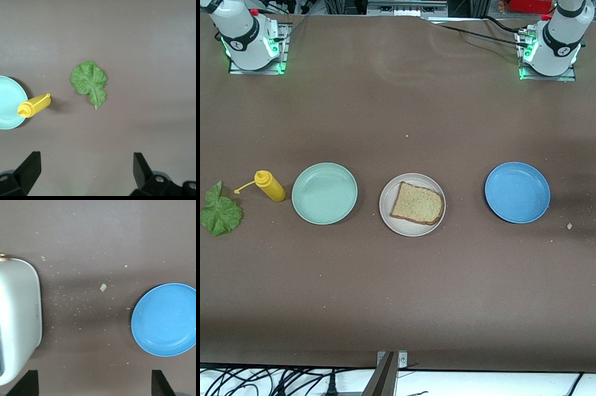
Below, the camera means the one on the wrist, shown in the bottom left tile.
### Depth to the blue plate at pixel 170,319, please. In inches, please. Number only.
19.4

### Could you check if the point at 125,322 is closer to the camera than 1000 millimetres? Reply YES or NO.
YES

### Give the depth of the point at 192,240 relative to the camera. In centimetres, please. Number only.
44.7

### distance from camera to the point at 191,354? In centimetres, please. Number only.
52.6

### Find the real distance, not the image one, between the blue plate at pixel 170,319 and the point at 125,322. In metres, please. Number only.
0.117

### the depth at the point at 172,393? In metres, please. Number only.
0.112

